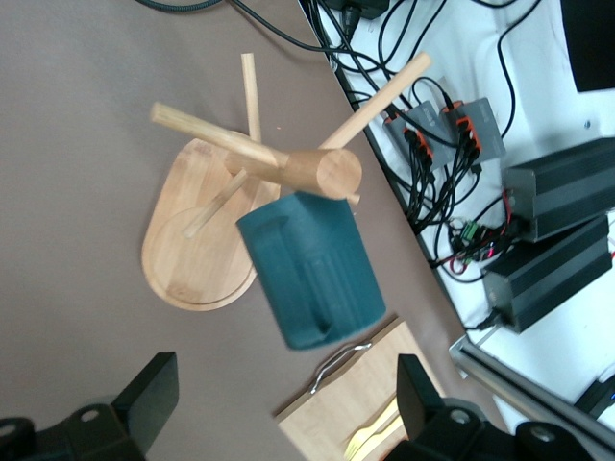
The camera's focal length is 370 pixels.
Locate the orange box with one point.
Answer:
Orange box not found.
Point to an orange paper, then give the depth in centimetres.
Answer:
Orange paper not visible.
Checking: how far is the cup from my camera right now?
Answer:
22 cm.
